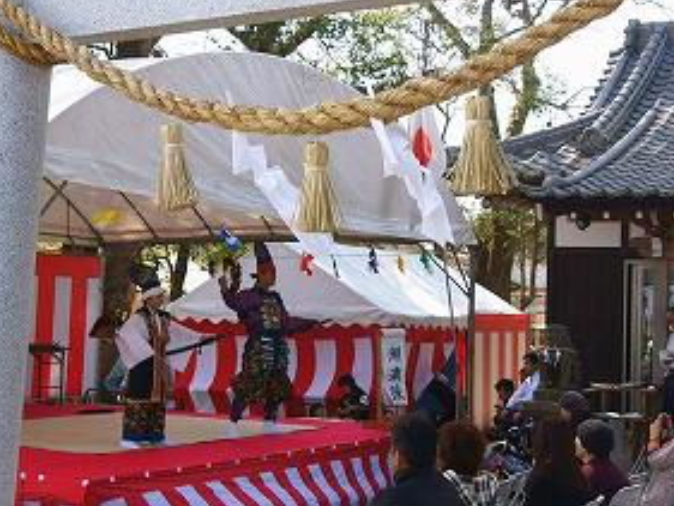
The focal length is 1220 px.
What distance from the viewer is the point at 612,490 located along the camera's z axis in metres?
6.75

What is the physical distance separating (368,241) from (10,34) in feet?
24.8

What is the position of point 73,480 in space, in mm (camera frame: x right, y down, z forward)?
(-1657, 1428, 7805)

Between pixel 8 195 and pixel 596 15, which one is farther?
pixel 8 195

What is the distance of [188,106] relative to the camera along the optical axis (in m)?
3.27

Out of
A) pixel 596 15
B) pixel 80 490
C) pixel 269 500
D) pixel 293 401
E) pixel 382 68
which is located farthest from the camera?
pixel 382 68

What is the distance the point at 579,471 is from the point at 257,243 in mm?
6886

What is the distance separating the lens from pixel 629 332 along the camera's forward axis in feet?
38.4

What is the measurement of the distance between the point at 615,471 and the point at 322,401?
8.73 metres

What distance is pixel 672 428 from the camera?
8.95 meters

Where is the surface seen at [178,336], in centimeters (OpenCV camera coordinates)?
(-219, 115, 1707)

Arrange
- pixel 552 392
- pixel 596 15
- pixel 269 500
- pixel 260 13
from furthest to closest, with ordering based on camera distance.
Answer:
pixel 552 392 > pixel 269 500 > pixel 260 13 > pixel 596 15

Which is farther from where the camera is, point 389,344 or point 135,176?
point 389,344

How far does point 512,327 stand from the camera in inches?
737

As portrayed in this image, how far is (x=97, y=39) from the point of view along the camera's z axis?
3837 mm

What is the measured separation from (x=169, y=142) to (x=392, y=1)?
14.4 feet

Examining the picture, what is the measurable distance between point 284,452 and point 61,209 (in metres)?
4.77

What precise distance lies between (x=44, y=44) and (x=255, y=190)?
6.19 m

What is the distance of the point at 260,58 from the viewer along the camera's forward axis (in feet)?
31.6

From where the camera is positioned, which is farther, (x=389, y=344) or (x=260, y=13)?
(x=389, y=344)

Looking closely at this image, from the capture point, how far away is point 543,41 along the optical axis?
110 inches

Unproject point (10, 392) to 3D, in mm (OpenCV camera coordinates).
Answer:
(-1006, 427, 3822)

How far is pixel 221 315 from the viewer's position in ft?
56.0
